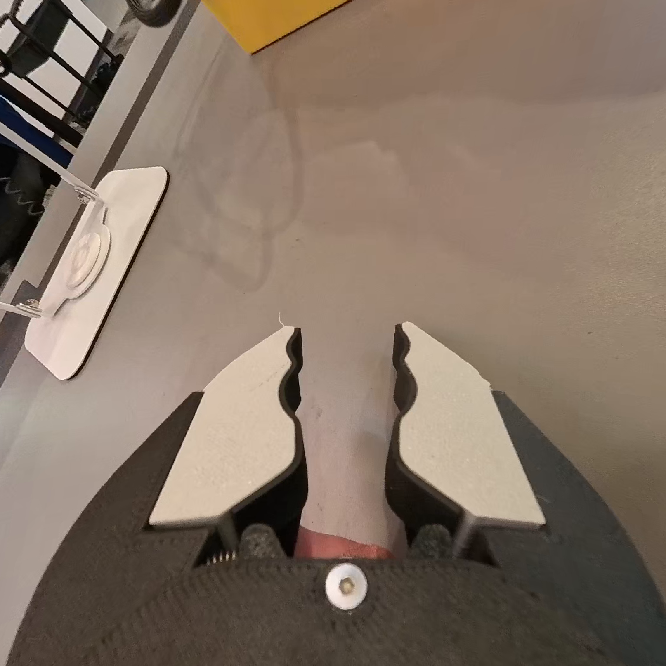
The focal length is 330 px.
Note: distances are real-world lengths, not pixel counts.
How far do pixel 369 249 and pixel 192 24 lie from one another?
468mm

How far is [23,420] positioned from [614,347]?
47.6 centimetres

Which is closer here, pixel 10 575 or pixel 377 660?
pixel 377 660

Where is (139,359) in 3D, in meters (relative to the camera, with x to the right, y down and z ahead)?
(-0.151, 0.022, 0.268)

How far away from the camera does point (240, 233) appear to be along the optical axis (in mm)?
250

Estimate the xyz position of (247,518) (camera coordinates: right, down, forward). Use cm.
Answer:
(-1.6, 3.6, 6.3)

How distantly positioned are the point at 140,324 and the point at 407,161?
0.779ft

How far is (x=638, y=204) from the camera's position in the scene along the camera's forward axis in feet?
0.397

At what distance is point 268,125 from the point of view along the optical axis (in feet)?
0.910

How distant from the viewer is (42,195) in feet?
4.581

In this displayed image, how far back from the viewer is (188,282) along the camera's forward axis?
0.265m

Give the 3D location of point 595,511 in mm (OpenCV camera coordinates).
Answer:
(49, 34, 58)

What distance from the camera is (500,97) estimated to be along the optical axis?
16.9cm

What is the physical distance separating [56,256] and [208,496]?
1.694ft

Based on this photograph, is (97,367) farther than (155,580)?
Yes

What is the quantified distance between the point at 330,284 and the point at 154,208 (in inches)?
9.52

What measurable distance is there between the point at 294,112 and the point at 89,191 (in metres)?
0.256

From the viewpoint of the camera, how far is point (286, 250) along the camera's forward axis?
0.217 meters

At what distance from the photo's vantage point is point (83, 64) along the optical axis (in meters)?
3.634

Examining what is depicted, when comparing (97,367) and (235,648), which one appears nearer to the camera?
(235,648)

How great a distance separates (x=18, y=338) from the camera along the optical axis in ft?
1.395
